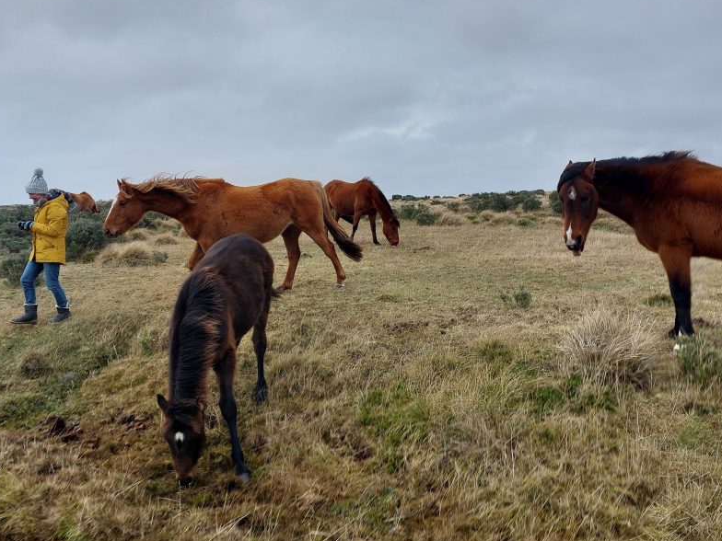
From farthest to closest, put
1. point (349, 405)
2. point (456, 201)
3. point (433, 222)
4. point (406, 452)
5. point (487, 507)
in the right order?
1. point (456, 201)
2. point (433, 222)
3. point (349, 405)
4. point (406, 452)
5. point (487, 507)

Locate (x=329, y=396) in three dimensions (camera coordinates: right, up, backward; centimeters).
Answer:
(-30, -124, -468)

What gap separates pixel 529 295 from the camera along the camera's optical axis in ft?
25.1

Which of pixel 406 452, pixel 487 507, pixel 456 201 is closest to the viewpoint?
pixel 487 507

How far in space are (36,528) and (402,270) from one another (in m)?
9.02

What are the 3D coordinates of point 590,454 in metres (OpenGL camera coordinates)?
(1.64, -1.30, -3.26)

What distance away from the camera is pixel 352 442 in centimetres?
379

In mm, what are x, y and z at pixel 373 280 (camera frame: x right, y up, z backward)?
(295, -203, -10229)

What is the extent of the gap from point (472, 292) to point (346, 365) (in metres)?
4.38

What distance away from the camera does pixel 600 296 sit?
7.92 meters

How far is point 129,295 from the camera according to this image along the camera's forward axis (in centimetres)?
900

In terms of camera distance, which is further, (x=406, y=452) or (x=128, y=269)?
(x=128, y=269)

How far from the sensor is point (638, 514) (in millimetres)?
2698

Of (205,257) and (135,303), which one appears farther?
(135,303)

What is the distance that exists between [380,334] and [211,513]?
347 centimetres

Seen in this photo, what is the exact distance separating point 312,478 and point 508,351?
8.82 ft

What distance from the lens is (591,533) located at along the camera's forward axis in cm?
262

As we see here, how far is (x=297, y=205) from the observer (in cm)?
896

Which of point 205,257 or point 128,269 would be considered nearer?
point 205,257

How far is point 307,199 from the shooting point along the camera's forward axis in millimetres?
9026

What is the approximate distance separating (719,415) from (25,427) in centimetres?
601

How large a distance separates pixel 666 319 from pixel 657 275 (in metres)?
4.15

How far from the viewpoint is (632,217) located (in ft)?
18.1
